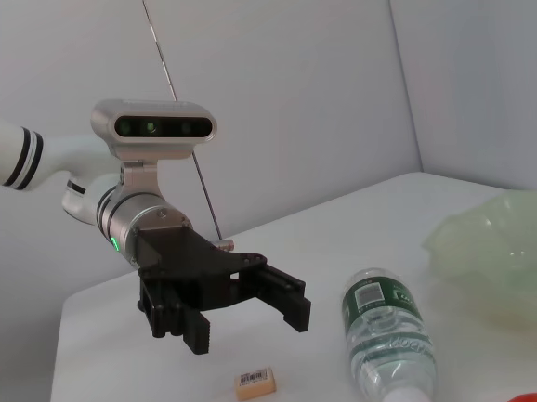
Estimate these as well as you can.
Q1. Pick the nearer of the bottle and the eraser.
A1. bottle

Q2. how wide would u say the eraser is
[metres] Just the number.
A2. 0.021

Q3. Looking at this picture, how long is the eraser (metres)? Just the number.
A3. 0.033

